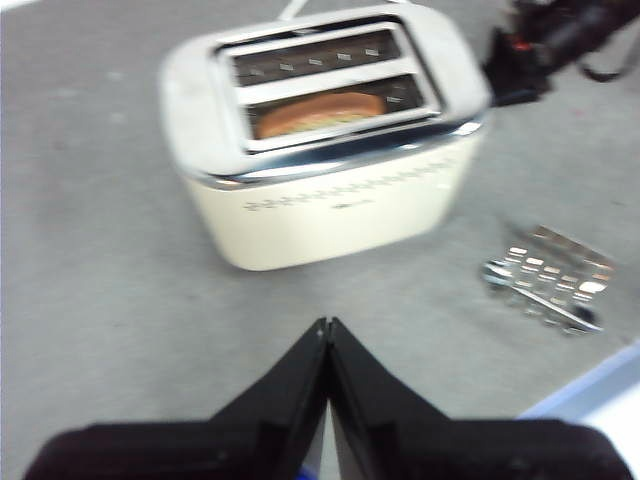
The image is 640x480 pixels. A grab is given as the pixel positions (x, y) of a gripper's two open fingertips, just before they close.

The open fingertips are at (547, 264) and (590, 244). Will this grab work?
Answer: Yes

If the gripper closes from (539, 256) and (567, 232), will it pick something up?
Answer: Yes

